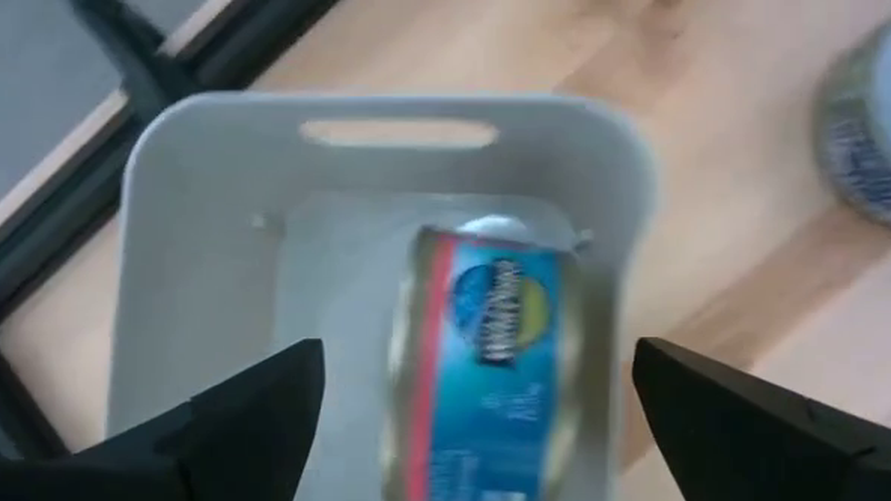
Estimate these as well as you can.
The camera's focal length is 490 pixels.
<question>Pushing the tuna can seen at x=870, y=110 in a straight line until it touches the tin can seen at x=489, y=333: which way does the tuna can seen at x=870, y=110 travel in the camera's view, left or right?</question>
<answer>left</answer>
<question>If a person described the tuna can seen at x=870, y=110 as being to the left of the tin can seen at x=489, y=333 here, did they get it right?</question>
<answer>no</answer>
